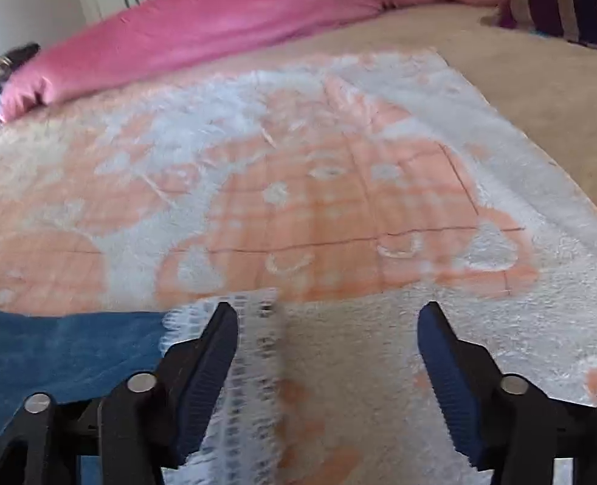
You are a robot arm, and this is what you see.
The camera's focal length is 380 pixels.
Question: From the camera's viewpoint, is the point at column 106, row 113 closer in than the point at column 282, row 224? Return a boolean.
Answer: false

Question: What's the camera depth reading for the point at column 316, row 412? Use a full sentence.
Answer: From the viewpoint of this photo, the point at column 316, row 412 is 0.160 m away.

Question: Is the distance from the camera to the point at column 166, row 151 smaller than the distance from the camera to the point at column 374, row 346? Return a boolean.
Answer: false

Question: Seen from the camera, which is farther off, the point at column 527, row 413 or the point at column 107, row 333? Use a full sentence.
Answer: In this photo, of the point at column 527, row 413 and the point at column 107, row 333, the more distant one is the point at column 107, row 333.

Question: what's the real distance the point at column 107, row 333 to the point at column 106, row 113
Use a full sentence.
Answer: As the crow flies, the point at column 107, row 333 to the point at column 106, row 113 is 0.552 m.

